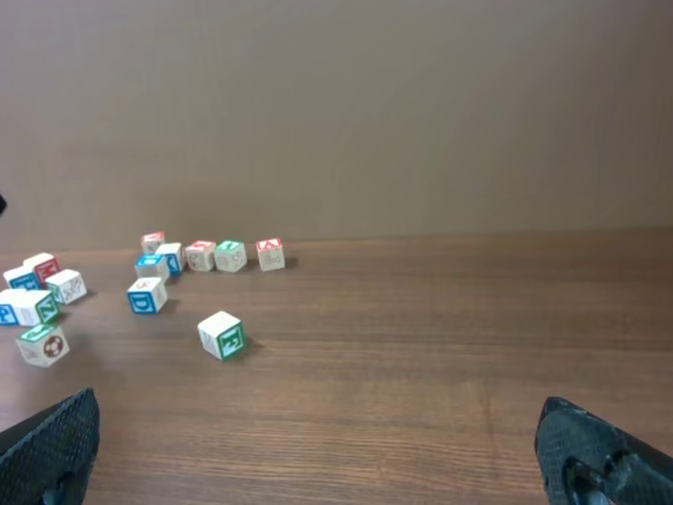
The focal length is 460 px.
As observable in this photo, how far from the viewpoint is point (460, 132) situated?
1.892ft

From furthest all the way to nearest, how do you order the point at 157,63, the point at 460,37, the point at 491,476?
the point at 157,63 → the point at 460,37 → the point at 491,476

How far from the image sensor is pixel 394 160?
59.8 cm

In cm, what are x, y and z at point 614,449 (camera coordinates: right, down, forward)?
(4.4, 3.1, 7.3)

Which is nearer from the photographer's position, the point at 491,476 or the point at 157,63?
the point at 491,476

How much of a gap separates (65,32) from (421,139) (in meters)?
0.47

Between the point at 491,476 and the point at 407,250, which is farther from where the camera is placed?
the point at 407,250

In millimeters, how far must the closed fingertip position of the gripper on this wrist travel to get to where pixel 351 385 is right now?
296

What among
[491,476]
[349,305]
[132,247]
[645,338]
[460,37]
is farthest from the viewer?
[132,247]

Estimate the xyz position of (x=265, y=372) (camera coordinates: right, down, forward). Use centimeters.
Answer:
(-6.3, 10.7, 40.3)

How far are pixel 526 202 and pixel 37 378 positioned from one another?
0.60 m

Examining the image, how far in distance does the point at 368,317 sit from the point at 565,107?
353 mm

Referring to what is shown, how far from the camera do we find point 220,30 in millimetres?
543

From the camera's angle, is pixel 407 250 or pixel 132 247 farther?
pixel 132 247

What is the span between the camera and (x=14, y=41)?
1.853 ft

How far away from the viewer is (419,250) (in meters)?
0.60

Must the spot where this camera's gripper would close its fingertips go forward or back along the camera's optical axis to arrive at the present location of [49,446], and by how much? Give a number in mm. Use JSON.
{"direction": "back", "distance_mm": 19}

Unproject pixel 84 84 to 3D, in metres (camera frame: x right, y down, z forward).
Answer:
(-0.333, -0.222, 0.584)

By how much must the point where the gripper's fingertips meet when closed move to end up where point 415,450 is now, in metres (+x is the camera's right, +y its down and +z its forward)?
(0.059, 0.102, 0.221)

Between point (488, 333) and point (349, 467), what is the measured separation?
0.19 m

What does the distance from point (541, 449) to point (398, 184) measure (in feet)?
1.76

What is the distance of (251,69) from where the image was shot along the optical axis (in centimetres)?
56.1

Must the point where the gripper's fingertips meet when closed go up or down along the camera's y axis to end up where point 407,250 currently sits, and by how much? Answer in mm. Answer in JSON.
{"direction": "up", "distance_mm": 37}

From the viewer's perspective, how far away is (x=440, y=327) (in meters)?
0.44

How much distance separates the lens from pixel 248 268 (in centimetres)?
59.1

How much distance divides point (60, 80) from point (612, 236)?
0.75m

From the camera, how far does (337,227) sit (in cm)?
64.6
